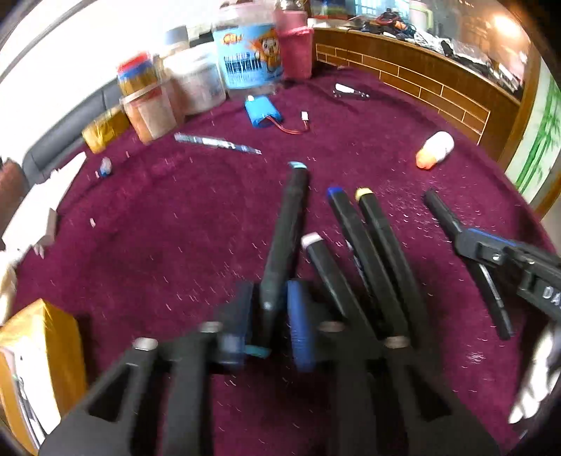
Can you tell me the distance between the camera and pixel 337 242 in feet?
0.453

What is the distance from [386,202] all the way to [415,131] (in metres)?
0.136

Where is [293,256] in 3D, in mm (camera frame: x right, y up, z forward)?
(15, -16, 134)

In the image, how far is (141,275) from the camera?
0.150m

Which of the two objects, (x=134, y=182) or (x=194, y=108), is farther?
(x=194, y=108)

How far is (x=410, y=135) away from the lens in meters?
0.190

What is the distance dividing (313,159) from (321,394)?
181 mm

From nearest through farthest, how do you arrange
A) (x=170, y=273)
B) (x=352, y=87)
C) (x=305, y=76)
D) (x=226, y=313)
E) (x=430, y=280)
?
(x=226, y=313)
(x=430, y=280)
(x=170, y=273)
(x=352, y=87)
(x=305, y=76)

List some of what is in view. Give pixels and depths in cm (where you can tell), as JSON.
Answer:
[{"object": "pink-capped marker", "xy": [325, 266], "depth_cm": 11.9}, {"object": "yellow-capped marker", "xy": [382, 231], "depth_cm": 12.1}, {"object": "blue-capped marker", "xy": [346, 224], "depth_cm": 13.1}, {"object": "teal-capped marker", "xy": [290, 210], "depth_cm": 14.6}, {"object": "gold-edged tray", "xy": [42, 336]}]

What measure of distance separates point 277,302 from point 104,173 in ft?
1.065

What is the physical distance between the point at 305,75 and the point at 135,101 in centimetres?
28.3

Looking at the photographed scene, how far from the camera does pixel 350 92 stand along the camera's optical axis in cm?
26.0

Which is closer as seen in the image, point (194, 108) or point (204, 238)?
point (204, 238)

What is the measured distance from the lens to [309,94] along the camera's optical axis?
0.270 m

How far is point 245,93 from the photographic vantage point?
289mm

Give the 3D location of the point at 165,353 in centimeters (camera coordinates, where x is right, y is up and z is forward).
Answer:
(-3.9, -4.5, 6.4)

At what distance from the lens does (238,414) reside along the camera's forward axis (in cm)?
8.7

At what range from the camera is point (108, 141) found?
0.320 metres
